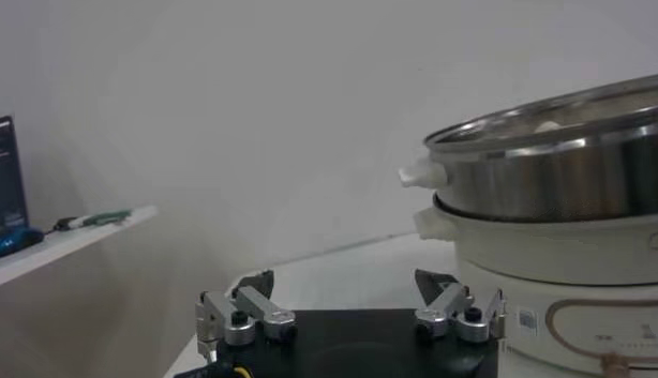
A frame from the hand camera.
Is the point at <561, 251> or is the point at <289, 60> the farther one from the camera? The point at <289, 60>.
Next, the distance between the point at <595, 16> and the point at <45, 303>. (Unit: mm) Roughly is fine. About 1376 millimetres.
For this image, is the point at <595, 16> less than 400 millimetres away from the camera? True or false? False.
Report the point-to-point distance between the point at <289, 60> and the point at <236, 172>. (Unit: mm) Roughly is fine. About 263 millimetres.
